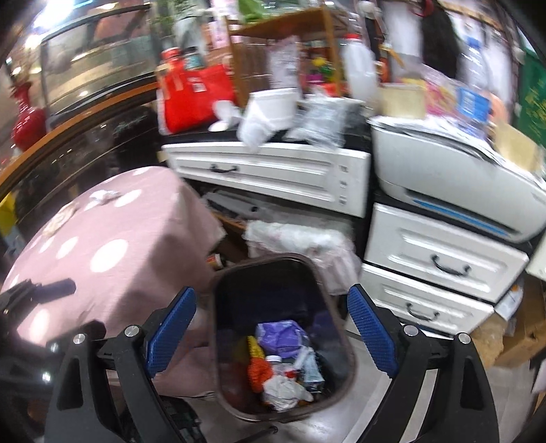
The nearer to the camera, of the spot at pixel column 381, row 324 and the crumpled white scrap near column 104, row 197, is the spot at pixel column 381, row 324.
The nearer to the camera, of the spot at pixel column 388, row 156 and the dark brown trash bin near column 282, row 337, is the spot at pixel column 388, row 156.
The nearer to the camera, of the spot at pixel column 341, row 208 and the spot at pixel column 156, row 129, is the spot at pixel column 341, row 208.
